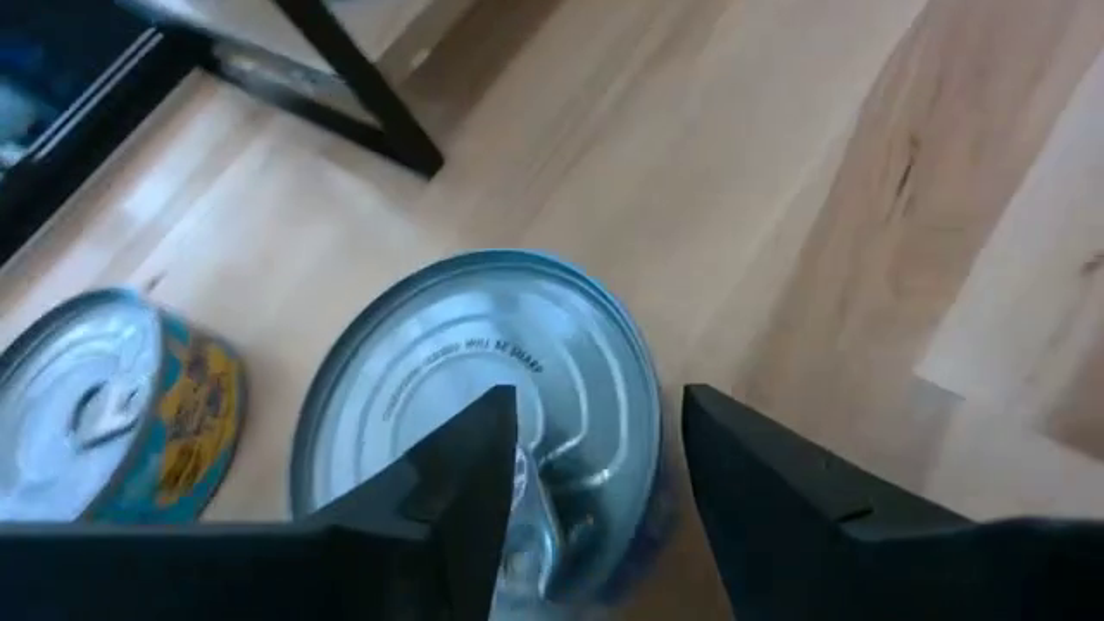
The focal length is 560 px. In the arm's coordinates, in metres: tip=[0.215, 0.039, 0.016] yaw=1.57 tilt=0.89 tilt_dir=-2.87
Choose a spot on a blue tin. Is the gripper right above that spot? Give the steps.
Blue tin: pixel (432, 371)
Going straight down, the gripper lands at: (610, 417)
Offset right in the picture ≈ -0.042 m
Offset up in the picture ≈ 0.015 m
Picture right, in the arm's axes = (cos(yaw), sin(yaw)) = (cos(1.57), sin(1.57)) = (0.001, 1.000)
Picture up, in the arm's axes = (-sin(yaw), cos(yaw)) = (-1.000, 0.001)
Move = offset right × picture right + offset up × picture up = -0.042 × (0.001, 1.000) + 0.015 × (-1.000, 0.001) = (-0.015, -0.042) m
New position = tip + move = (0.215, 0.039) + (-0.015, -0.042) = (0.200, -0.003) m
Distance to move = √((-0.015)² + (-0.042)²) = 0.045 m
Lined up (within 0.02 m)? 0.045 ≥ 0.02, so no
